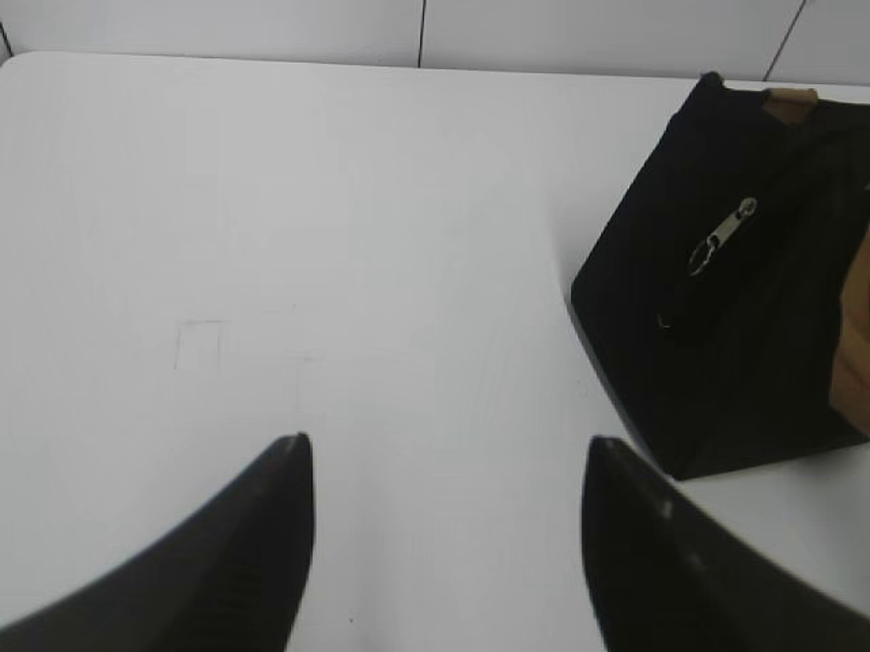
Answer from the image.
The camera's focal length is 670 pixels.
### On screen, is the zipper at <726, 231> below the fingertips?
No

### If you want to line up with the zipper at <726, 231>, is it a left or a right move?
Right

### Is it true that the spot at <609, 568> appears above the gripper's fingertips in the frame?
No

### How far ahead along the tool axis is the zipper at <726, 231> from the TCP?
0.225 meters

